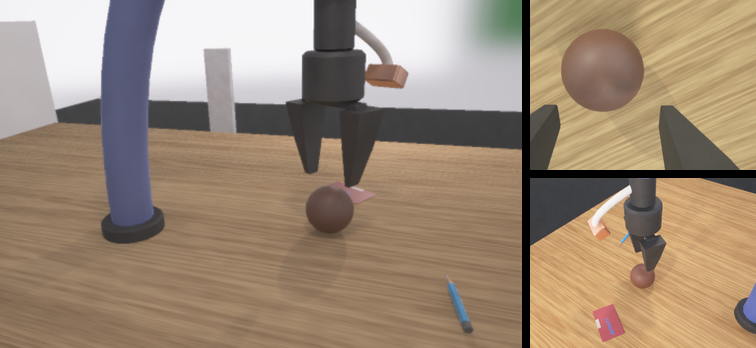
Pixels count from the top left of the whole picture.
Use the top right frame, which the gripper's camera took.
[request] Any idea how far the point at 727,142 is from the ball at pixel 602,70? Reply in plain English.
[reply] 200 mm or so.
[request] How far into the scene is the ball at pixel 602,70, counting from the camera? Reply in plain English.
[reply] Roughly 145 mm.
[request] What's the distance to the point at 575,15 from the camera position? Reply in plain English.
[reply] Depth: 186 mm.
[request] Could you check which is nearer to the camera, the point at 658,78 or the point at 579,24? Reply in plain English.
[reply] The point at 579,24 is closer to the camera.
